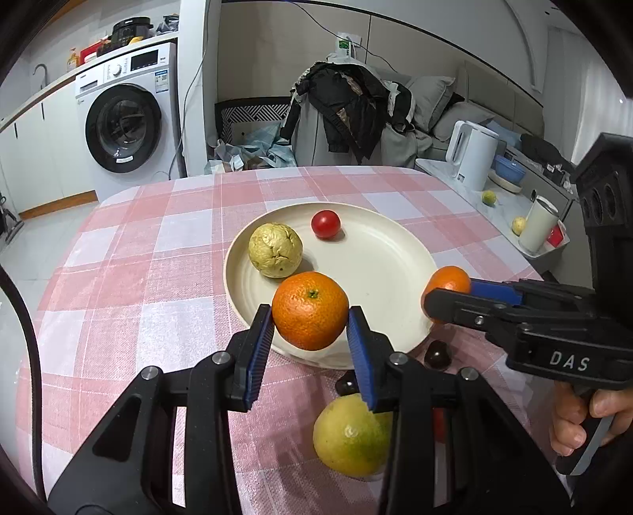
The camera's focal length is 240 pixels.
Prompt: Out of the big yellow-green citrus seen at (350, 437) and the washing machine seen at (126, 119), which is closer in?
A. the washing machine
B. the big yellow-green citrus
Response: B

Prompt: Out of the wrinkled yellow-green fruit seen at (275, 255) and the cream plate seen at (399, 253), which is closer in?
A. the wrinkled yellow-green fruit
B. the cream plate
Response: A

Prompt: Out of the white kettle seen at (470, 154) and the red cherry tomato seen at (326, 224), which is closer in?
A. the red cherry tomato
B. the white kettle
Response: A

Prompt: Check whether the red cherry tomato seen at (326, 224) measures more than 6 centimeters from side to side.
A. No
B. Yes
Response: A

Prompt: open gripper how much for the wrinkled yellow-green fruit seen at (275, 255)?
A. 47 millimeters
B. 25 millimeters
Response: A

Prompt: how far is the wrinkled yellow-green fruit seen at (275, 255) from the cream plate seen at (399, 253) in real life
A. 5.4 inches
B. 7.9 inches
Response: A

